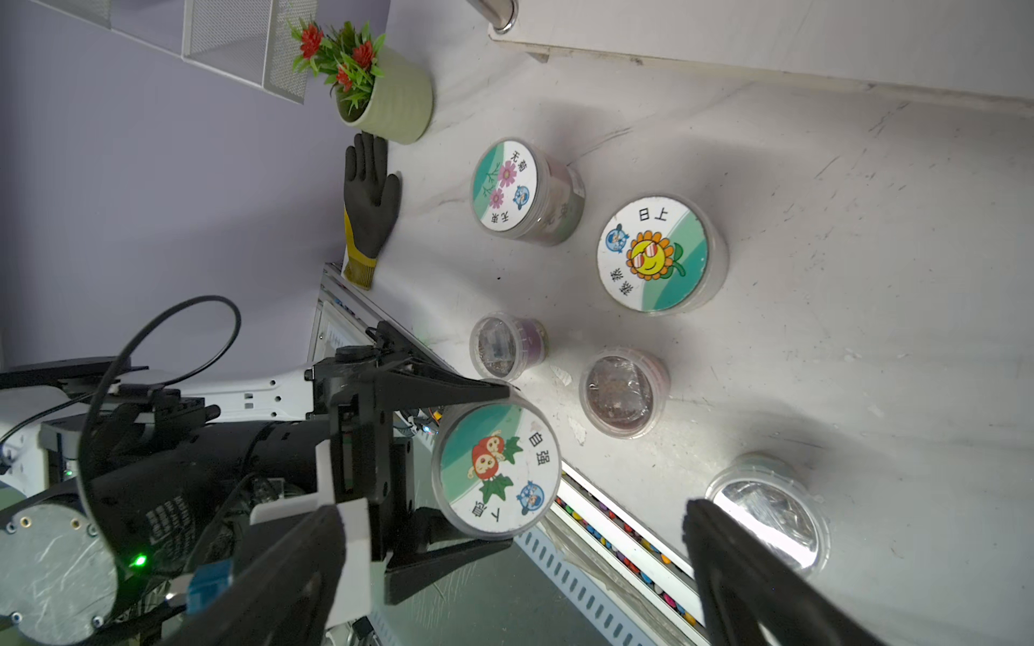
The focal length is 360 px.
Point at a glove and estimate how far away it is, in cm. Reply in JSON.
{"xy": [371, 187], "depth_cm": 57.0}
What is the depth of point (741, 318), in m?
0.30
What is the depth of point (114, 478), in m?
0.17
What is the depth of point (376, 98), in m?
0.44
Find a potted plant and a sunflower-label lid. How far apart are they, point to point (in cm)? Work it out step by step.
Potted plant: at (378, 86), depth ≈ 43.3 cm
Sunflower-label lid: at (651, 254), depth ≈ 25.5 cm
Gap in the image plane ≈ 33.5 cm
Depth gap = 43.3 - 25.5 = 17.8 cm
Distance = √(gap in the image plane² + depth gap²) = √(33.5² + 17.8²) = 37.9 cm
